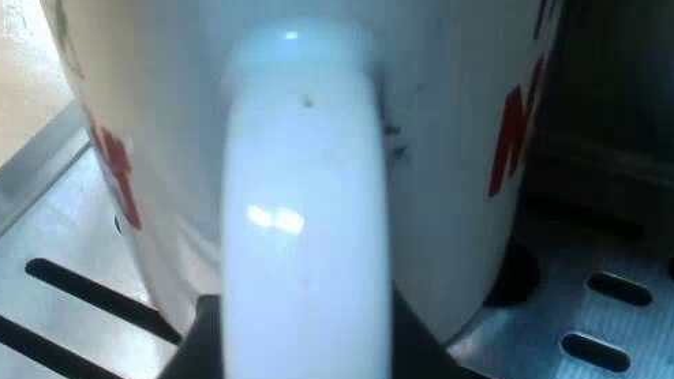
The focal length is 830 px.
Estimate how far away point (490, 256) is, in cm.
15.5
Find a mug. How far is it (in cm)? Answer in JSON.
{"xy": [303, 12], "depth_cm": 10.0}
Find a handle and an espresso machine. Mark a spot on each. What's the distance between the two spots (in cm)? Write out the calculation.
Handle: pixel (306, 250), depth: about 7.9 cm
Espresso machine: pixel (8, 346), depth: about 16.9 cm
Offset across the image: about 6.6 cm
Depth offset = 16.9 - 7.9 = 9.0 cm
Straight-line distance = sqrt(offset across the image^2 + depth offset^2) = sqrt(6.6^2 + 9.0^2) = 11.2 cm
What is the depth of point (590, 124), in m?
0.18
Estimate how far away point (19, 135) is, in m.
0.30
